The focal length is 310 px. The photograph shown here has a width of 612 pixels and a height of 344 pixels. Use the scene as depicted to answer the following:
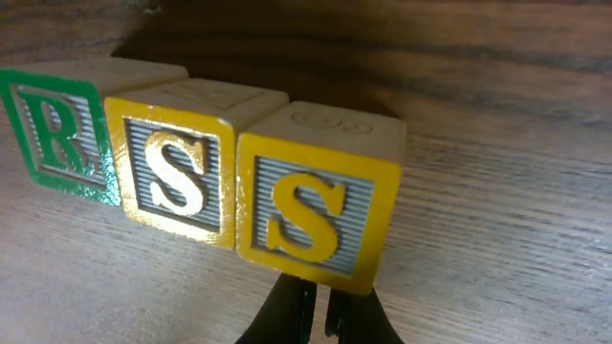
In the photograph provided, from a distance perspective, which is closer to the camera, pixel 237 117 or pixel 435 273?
pixel 237 117

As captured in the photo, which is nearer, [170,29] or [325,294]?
[170,29]

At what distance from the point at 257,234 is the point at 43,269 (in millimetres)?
161

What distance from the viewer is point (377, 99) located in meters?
0.08

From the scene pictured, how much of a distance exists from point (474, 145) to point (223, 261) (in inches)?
3.62

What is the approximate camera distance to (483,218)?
80 mm

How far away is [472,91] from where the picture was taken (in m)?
0.07

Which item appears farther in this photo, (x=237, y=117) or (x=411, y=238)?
(x=411, y=238)

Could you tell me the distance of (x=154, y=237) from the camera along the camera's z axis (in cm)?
12.3

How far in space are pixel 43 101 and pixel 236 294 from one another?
89 mm

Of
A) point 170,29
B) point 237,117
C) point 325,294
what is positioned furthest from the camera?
point 325,294

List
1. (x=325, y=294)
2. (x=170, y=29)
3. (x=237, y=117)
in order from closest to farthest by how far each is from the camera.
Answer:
(x=237, y=117) < (x=170, y=29) < (x=325, y=294)

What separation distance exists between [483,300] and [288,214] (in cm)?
6.9

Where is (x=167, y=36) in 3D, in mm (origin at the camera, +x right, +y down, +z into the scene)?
(-38, -38, 87)

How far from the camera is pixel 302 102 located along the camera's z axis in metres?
0.08

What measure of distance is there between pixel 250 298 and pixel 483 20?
11.4 centimetres

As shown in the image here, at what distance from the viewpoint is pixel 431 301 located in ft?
0.31

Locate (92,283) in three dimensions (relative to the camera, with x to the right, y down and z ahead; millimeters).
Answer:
(-104, 55, 151)

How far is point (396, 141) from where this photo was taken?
6.1cm

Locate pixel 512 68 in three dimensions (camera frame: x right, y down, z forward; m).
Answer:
(0.045, -0.022, 0.066)

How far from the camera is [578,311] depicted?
0.08 metres

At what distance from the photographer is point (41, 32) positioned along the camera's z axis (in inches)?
3.91
